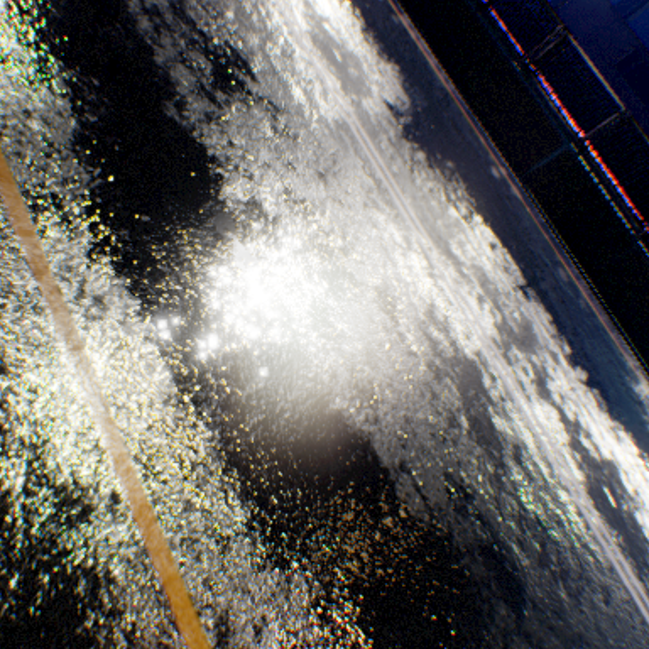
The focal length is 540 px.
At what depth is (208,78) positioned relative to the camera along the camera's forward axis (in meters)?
6.14

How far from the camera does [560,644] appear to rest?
5677 millimetres

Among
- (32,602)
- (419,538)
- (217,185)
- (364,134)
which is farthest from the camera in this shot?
(364,134)

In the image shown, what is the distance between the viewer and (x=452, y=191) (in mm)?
10060

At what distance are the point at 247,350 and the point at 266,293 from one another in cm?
73

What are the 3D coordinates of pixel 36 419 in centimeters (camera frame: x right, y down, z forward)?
(-169, 55, 308)

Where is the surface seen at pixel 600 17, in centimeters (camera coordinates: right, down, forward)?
(1755, -1970, 3516)

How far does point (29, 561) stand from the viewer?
2.75 metres

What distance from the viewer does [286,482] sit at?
13.7 feet

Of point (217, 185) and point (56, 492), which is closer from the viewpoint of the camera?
point (56, 492)

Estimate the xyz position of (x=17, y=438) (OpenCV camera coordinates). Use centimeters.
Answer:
(-174, 64, 296)

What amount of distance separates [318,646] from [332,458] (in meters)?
1.38

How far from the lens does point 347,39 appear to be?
10.2 m

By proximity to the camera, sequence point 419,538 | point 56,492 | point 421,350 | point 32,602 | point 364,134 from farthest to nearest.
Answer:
point 364,134
point 421,350
point 419,538
point 56,492
point 32,602

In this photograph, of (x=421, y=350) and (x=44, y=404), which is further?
(x=421, y=350)

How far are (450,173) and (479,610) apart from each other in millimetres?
7807

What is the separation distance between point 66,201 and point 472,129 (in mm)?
11585

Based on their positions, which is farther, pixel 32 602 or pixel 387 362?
pixel 387 362

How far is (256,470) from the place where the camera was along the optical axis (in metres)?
4.03

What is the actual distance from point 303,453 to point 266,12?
23.2 ft

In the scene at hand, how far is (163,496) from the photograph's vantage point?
135 inches

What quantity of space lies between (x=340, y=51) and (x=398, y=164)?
2611 mm

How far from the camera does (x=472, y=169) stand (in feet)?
38.2
